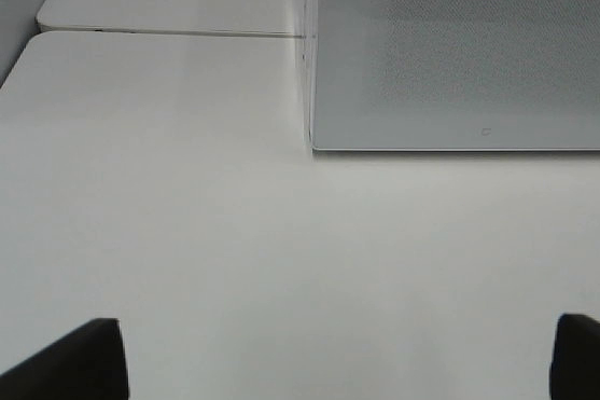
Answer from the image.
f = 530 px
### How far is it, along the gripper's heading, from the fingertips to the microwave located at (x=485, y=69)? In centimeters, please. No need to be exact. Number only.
36

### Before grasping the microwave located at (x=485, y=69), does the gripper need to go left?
no

